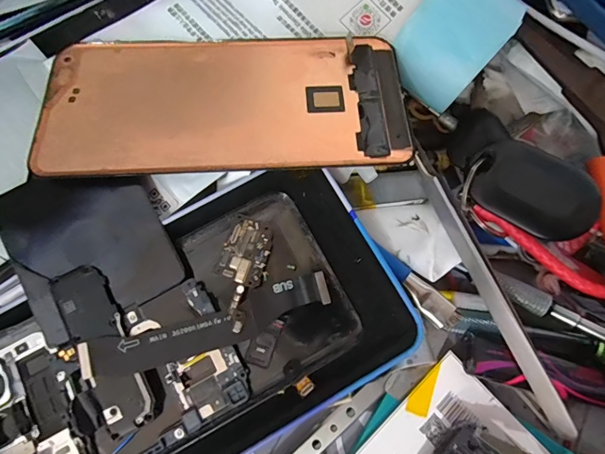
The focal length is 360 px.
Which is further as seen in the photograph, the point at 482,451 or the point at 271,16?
the point at 271,16

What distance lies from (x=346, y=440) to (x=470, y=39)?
0.633ft

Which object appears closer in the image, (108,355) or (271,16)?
(108,355)

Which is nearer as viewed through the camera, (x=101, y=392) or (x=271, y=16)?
(x=101, y=392)

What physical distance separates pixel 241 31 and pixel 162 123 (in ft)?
0.22

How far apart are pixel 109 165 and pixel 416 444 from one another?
179 millimetres

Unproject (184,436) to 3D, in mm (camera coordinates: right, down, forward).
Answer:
(-45, 79, 137)

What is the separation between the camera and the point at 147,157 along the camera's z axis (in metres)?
0.15

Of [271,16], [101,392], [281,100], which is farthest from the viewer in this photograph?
[271,16]

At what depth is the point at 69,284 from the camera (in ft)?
0.48

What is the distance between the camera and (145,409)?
0.452 ft

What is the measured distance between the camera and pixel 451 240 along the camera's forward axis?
7.04 inches

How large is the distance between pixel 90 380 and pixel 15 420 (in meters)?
0.04

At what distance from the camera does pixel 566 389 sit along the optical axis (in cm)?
16.2

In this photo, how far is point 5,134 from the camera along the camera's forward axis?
161 millimetres

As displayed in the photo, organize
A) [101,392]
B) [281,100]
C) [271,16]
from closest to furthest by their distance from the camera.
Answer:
[101,392]
[281,100]
[271,16]

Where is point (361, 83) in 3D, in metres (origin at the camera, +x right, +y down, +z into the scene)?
(0.028, -0.068, 0.171)

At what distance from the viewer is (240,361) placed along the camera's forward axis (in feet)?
0.47

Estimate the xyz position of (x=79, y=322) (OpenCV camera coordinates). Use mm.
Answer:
(-88, 38, 143)

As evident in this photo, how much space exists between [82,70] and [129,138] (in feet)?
0.15

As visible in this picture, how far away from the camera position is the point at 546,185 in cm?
16.7

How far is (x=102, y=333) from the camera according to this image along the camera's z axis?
5.60 inches

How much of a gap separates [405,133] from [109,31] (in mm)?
154
